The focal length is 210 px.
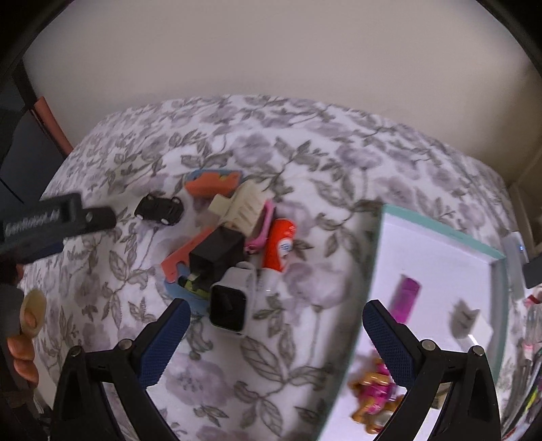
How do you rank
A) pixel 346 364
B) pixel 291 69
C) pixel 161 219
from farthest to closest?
pixel 291 69 > pixel 161 219 > pixel 346 364

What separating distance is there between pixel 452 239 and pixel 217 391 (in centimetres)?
31.5

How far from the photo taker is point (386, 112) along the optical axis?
323 millimetres

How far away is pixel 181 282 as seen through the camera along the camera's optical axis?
7.55 inches

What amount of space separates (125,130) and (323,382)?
2.119ft

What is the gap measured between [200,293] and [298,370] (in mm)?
116

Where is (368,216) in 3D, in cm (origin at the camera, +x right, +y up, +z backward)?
(11.1, 2.7, -22.8)

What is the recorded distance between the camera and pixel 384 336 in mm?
80

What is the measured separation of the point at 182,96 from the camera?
417 mm

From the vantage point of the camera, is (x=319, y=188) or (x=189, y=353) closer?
(x=189, y=353)

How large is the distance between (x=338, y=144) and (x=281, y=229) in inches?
7.07

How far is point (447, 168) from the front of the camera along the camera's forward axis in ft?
0.853

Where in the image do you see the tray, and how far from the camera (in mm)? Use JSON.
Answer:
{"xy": [440, 225], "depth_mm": 187}

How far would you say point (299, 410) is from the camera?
0.145 meters

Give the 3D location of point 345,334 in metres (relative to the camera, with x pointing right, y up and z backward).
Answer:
(0.067, -0.091, -0.175)

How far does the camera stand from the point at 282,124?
313 millimetres

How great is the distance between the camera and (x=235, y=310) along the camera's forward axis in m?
0.153

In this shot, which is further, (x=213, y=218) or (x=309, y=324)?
(x=213, y=218)
